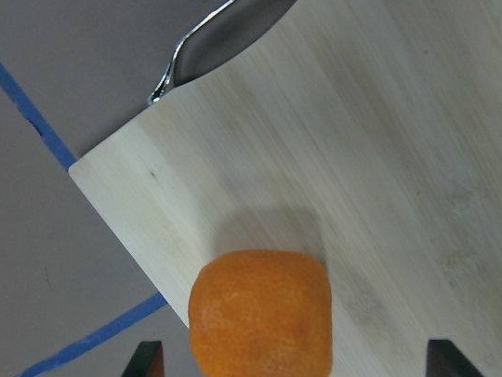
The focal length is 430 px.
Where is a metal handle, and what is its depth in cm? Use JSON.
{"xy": [207, 34], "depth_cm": 21.5}
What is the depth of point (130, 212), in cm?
24.6
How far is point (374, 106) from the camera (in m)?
0.21
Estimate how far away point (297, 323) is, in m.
0.19
